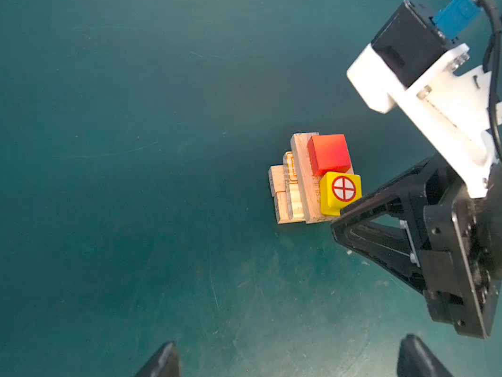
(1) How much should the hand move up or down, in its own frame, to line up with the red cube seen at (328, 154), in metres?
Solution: Go 0.021 m down.
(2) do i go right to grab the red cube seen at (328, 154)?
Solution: Yes.
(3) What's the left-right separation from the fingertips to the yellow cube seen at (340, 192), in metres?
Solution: 0.044 m to the right, approximately.
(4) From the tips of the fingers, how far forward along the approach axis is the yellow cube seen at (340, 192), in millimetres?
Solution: Estimated 154 mm.
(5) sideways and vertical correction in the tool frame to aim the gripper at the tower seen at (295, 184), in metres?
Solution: You'd move 0.009 m to the right and 0.052 m down.
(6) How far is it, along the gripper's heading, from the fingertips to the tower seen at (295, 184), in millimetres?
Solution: 183 mm or so.
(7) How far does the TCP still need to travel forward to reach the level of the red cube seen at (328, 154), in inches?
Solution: That'd be 7.0 in.
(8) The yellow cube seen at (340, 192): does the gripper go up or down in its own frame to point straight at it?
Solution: You'd move down.
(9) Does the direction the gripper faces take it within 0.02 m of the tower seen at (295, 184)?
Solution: No.
